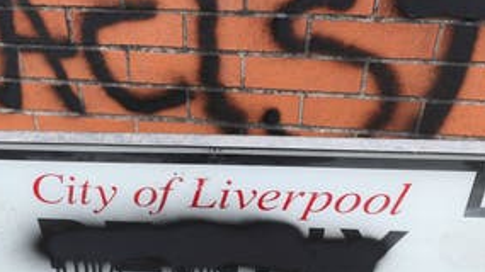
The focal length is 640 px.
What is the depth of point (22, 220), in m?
0.847
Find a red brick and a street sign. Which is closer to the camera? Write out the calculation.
Red brick: at (382, 38), depth: about 108.6 cm
Street sign: at (232, 250), depth: about 84.6 cm
Compare the depths: 84.6 < 108.6
Closer: street sign
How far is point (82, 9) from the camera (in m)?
1.127
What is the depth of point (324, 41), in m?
1.102
